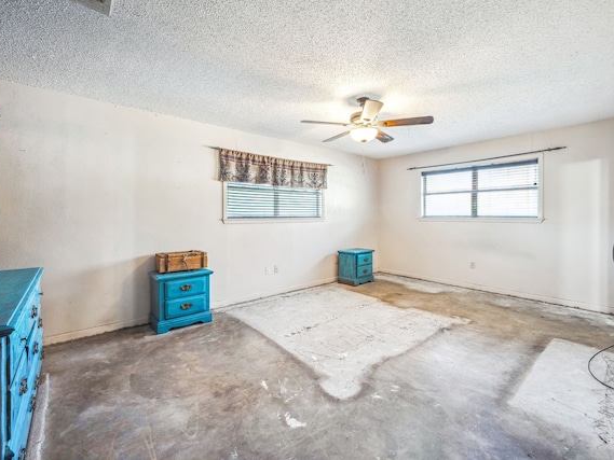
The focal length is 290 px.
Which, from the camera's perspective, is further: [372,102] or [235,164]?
[235,164]

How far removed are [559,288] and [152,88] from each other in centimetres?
545

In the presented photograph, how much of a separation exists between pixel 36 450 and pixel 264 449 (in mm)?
1183

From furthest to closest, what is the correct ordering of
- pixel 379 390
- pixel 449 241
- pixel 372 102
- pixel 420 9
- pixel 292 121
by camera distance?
pixel 449 241 > pixel 292 121 > pixel 372 102 > pixel 379 390 > pixel 420 9

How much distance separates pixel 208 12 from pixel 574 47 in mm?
2506

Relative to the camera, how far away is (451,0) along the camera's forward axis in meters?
1.59

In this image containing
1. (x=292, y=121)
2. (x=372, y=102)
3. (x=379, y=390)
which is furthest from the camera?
(x=292, y=121)

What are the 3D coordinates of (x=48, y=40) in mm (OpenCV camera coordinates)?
(-1769, -1299, 2001)

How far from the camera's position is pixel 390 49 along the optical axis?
2.05 metres

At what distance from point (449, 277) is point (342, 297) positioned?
2115 mm

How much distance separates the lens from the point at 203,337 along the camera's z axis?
291cm

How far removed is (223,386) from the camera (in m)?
2.09

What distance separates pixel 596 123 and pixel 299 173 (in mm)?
3930

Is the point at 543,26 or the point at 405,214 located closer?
the point at 543,26

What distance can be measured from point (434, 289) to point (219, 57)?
171 inches

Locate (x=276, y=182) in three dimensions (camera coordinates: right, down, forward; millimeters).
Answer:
(-453, -722, 4388)

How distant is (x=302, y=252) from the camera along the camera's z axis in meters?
4.79

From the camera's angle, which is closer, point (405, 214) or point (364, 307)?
point (364, 307)

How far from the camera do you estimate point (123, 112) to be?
3.14 meters

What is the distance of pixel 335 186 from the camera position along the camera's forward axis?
5230mm

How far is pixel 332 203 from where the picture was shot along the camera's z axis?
205 inches

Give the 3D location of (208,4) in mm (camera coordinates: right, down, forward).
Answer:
(-565, -1303, 1673)

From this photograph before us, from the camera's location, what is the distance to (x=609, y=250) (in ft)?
11.4
